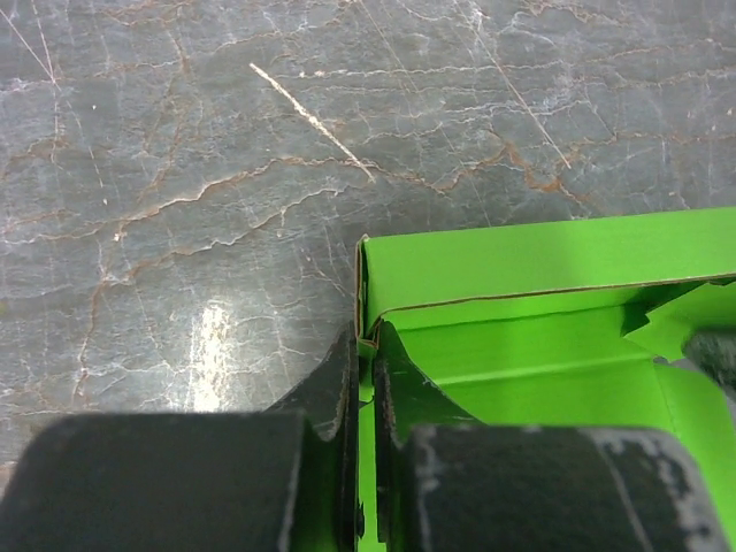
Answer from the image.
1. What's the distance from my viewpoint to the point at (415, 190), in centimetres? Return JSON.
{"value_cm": 18.9}
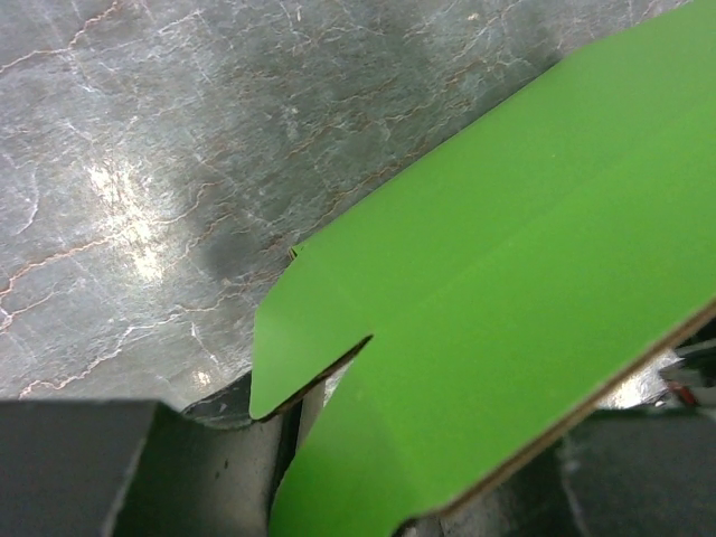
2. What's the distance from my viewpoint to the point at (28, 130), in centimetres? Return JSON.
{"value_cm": 12.1}
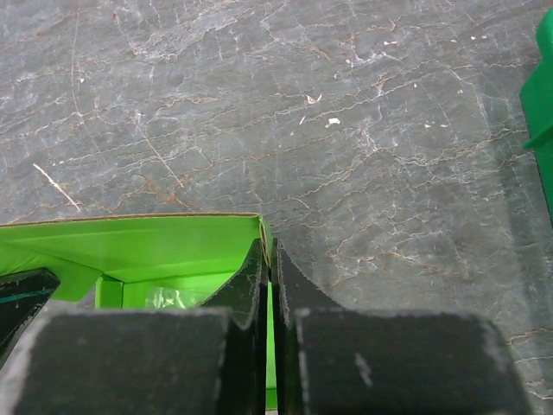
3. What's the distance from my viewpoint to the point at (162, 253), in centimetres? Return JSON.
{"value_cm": 18.3}
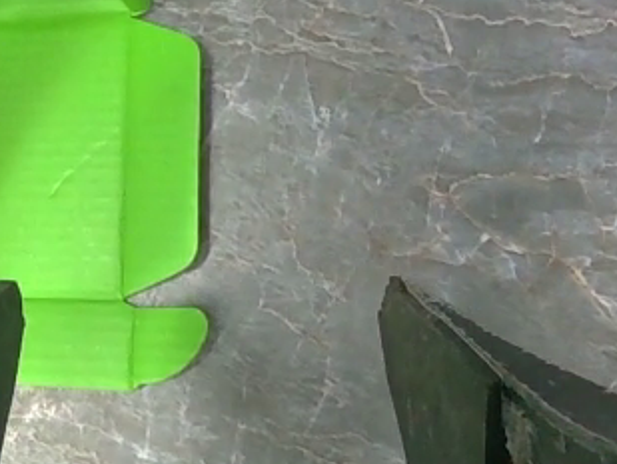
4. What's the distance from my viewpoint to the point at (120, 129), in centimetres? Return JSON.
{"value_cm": 21.2}
